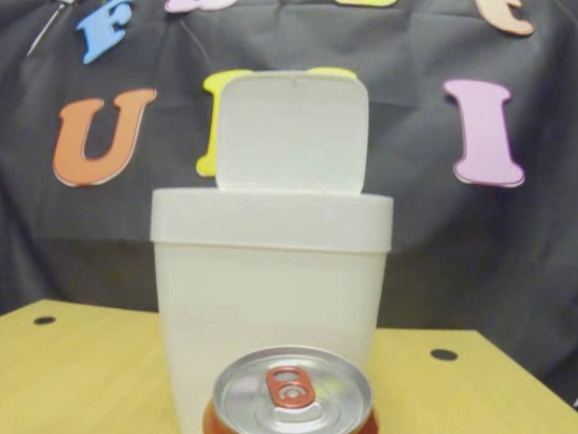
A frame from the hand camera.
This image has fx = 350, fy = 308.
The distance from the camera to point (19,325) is 59.5 cm.
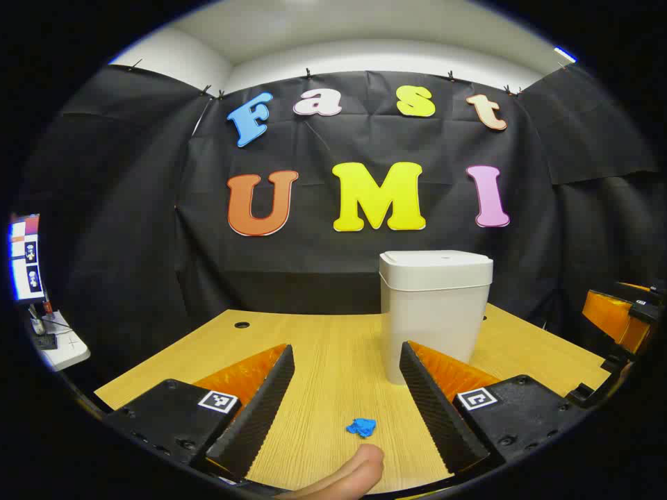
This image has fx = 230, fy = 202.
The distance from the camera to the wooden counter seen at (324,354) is 47.9 cm.
